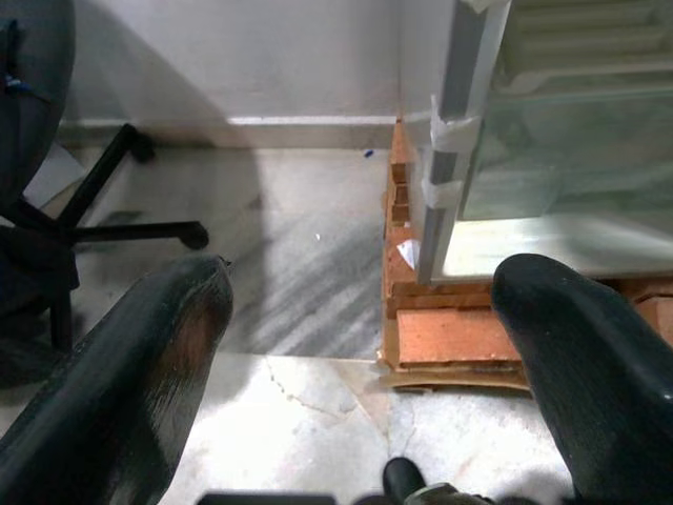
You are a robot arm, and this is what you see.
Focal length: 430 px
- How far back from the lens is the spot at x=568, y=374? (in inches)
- 2.9 in
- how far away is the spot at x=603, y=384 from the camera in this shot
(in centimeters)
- 6.5 cm
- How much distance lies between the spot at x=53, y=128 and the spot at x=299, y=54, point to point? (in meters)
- 0.442 m
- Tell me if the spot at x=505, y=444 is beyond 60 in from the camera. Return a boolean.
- false
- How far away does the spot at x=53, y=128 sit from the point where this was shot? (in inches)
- 20.6 in
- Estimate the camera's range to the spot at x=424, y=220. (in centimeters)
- 45.1 cm
